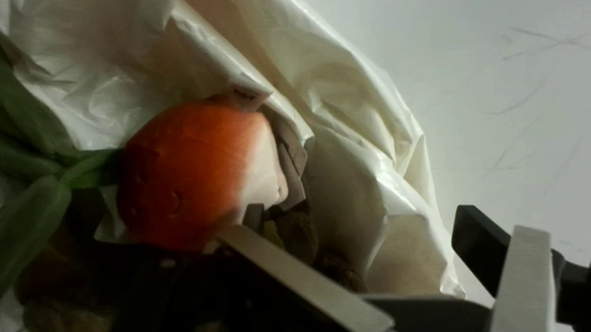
[request] I want to know how far the plastic bag at (349, 117) is from the camera. In cm, please.
[reply] 17.4 cm
[request] How long would a straight line from the spot at (31, 253) to the plastic bag at (349, 117) be in cm?
[reply] 16.1 cm
[request] I'd like to know which is nearer the camera: the spot at (585, 200) or the spot at (224, 14).
[reply] The spot at (224, 14)
[request] The spot at (378, 23) or the spot at (31, 253), farther from camera?
[reply] The spot at (378, 23)
[request] Does the spot at (187, 233) lie beyond 20 cm of the camera? Write 1 for yes and 0 for no.
[reply] 0
[request] nearer the camera? the spot at (333, 193) or the spot at (165, 36)
[reply] The spot at (165, 36)
